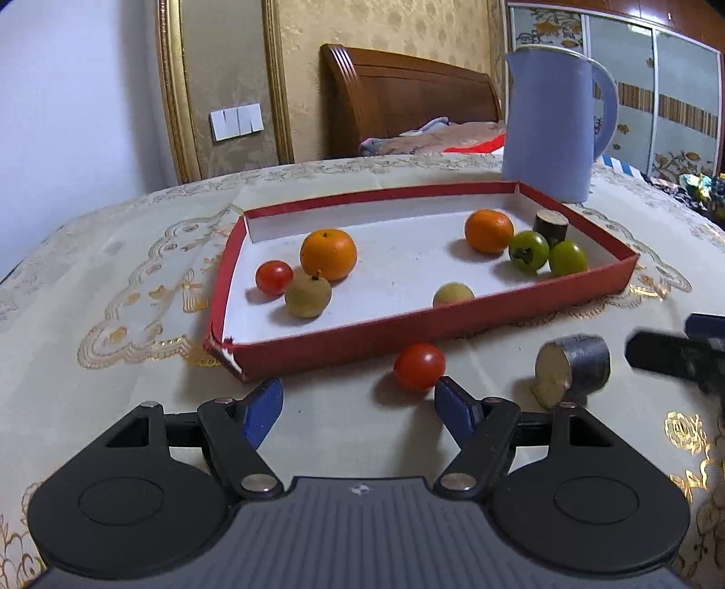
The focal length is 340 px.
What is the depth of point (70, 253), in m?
0.379
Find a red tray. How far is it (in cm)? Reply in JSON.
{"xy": [434, 326], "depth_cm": 18.2}
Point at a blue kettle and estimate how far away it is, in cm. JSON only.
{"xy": [548, 122], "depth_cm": 36.9}
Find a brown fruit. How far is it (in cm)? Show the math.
Location: (308, 293)
Opposite edges: (287, 288), (328, 304)
Apparent size = √((328 − 287)² + (304 − 288)²) = 44 px
Actual size ≈ 2.8 cm
Distance = focal length × actual size ÷ apparent size = 340 × 2.8 ÷ 44 = 21.6 cm
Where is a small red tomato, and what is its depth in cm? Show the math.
Location: (274, 277)
Opposite edges: (263, 292), (283, 261)
Apparent size = √((283 − 263)² + (292 − 261)²) = 37 px
Actual size ≈ 2.6 cm
Distance = focal length × actual size ÷ apparent size = 340 × 2.6 ÷ 37 = 23.9 cm
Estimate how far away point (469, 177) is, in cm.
49.3
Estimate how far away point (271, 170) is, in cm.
59.1
